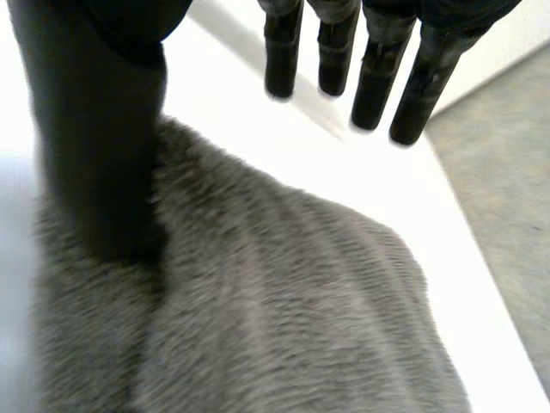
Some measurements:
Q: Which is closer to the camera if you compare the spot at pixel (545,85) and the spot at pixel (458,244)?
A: spot at pixel (458,244)
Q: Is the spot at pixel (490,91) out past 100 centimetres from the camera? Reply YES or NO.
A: NO.
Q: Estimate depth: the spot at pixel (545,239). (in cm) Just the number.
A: 58.4
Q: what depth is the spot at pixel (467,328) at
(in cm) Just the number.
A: 42.8
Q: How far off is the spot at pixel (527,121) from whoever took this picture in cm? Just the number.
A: 67.8
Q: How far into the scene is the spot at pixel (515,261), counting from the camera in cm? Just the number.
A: 60.5
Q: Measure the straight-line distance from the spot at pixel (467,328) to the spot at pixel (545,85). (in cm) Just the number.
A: 55.8
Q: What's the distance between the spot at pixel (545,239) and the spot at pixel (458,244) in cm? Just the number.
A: 15.9
